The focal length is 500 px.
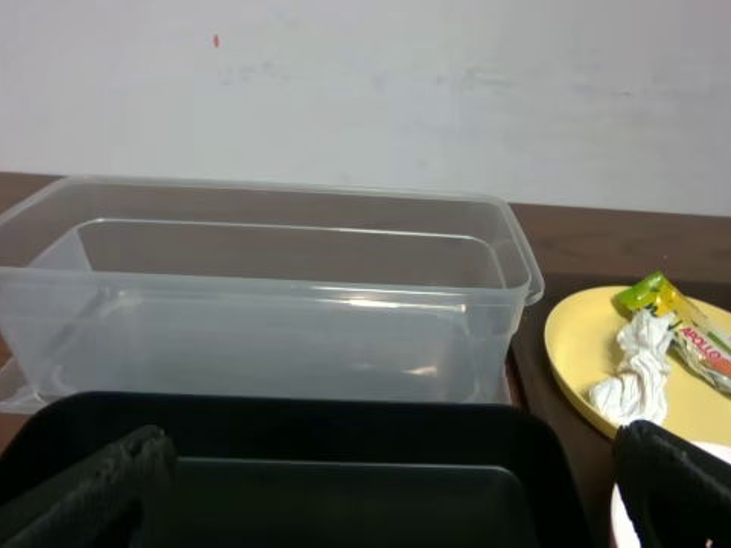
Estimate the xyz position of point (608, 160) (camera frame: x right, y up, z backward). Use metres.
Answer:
(0.287, 0.134, -0.569)

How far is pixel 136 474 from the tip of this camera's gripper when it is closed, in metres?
0.044

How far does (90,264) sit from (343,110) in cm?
30.7

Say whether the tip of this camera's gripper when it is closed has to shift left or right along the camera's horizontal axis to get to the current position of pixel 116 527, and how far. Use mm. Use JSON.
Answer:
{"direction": "left", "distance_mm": 45}

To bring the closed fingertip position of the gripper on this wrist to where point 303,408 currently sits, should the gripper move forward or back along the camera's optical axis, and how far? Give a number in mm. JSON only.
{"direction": "forward", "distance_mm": 174}

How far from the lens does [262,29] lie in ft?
1.691

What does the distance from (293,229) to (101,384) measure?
0.162 metres

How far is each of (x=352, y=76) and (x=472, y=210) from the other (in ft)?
0.866

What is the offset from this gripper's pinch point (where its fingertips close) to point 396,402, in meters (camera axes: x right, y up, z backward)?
(0.013, -0.036, -0.175)

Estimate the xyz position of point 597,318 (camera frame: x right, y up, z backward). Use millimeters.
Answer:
(189, -37, -392)

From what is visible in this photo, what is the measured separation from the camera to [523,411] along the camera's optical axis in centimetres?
26.4

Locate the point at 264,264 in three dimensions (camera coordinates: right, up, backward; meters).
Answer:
(-0.079, 0.008, -0.395)

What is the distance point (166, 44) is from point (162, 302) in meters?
0.382

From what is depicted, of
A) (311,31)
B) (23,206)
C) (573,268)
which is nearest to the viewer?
(23,206)

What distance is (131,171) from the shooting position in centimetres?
61.0

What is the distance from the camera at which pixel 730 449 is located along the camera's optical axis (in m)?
0.240

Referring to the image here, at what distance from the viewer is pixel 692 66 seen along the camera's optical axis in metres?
0.511

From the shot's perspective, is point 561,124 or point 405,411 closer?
point 405,411

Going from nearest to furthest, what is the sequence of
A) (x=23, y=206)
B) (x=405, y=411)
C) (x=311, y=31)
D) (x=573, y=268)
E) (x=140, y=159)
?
(x=405, y=411)
(x=23, y=206)
(x=573, y=268)
(x=311, y=31)
(x=140, y=159)

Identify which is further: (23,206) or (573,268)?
(573,268)

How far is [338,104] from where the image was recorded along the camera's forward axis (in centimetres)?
55.3

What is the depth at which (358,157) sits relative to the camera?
0.584 m

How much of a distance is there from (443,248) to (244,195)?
0.152m

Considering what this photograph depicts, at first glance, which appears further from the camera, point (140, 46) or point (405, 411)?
point (140, 46)

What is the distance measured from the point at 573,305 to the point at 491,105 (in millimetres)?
265

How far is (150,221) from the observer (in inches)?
14.87

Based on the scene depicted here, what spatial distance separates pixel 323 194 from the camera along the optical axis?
0.359 metres
